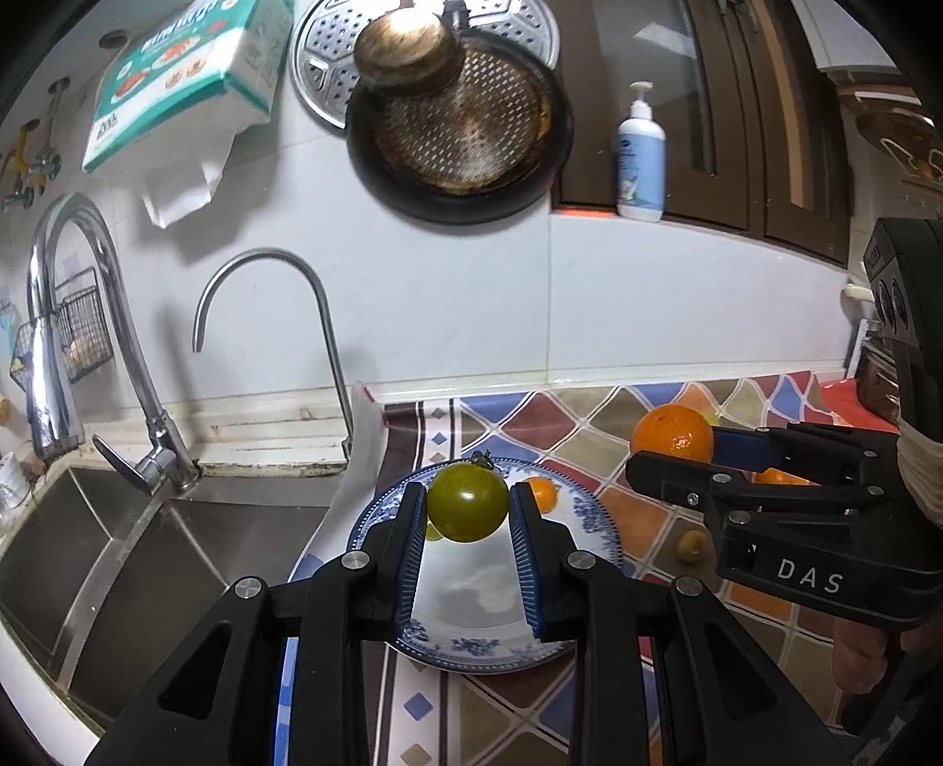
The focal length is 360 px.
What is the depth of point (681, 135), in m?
0.347
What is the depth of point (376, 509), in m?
0.303
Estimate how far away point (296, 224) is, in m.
0.327
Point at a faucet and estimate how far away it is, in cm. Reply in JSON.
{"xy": [168, 456], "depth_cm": 33.2}
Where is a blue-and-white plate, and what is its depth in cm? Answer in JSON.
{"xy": [470, 626], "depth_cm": 21.0}
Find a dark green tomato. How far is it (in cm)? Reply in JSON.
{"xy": [470, 498], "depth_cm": 11.2}
